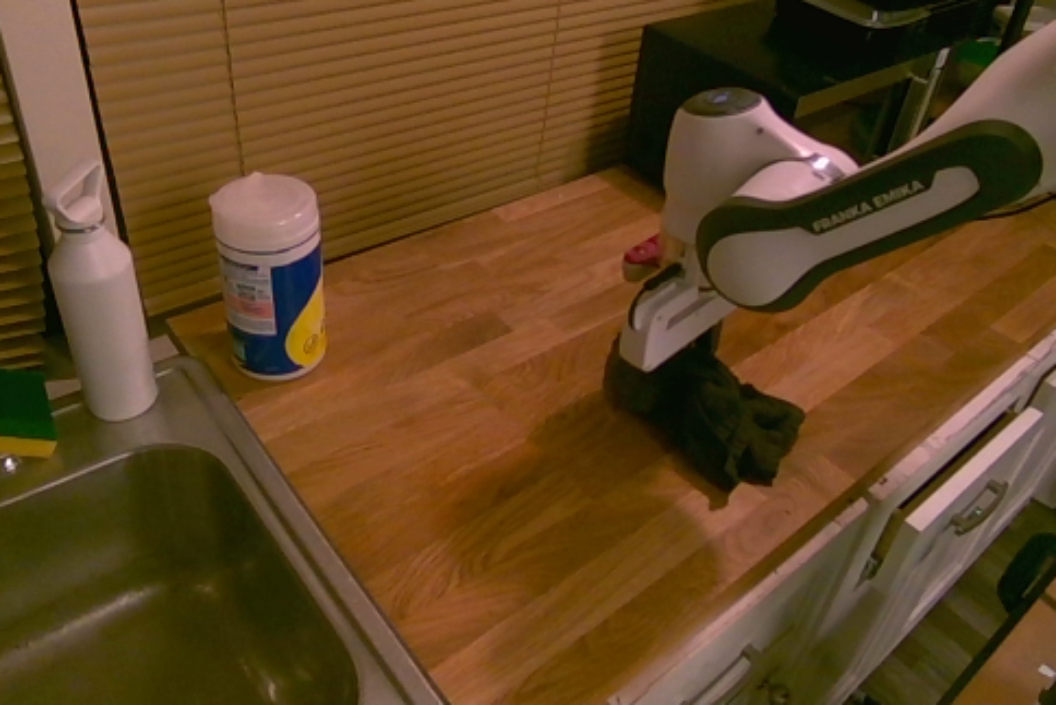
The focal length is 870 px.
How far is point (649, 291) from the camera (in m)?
0.815
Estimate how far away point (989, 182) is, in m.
0.565
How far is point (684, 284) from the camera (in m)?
0.837
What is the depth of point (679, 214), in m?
0.813
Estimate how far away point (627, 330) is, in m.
0.849
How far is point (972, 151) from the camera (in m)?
0.564
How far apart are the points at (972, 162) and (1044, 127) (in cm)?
4.6
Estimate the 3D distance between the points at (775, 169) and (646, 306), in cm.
17.9
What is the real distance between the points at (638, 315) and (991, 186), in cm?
33.5
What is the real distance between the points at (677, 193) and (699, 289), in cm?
10.6
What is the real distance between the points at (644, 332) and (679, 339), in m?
0.052
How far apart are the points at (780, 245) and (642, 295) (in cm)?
17.9
